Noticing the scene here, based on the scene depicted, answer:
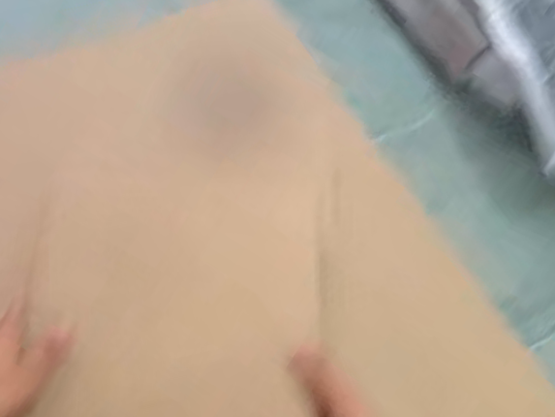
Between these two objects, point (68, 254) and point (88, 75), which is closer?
point (68, 254)

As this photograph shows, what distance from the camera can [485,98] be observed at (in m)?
0.773

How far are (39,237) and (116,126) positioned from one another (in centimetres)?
12.9

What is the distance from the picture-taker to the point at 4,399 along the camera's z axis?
453 mm

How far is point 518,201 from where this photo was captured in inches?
28.04

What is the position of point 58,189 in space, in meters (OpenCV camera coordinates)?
(-0.211, -0.017, 0.596)

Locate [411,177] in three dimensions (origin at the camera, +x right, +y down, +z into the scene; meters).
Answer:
(0.140, -0.030, 0.699)

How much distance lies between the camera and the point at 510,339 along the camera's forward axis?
60.8cm

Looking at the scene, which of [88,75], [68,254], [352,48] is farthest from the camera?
[352,48]

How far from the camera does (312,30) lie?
31.69 inches

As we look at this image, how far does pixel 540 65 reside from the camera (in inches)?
26.29

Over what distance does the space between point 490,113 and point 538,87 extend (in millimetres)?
121

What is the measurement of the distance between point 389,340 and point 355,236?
103mm

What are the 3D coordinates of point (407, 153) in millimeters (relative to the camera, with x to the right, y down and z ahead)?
(140, -57, 726)

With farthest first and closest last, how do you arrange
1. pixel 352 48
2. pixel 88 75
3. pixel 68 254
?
pixel 352 48 > pixel 88 75 > pixel 68 254

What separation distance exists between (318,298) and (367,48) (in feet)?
1.202

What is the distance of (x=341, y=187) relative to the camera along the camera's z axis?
0.631 meters

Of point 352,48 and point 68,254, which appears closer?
point 68,254

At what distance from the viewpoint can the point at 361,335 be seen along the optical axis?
0.569 meters

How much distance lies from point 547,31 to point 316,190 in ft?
0.938

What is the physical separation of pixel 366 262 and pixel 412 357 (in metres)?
0.096

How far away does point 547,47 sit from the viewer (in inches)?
26.64

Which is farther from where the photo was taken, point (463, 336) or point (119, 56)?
point (119, 56)
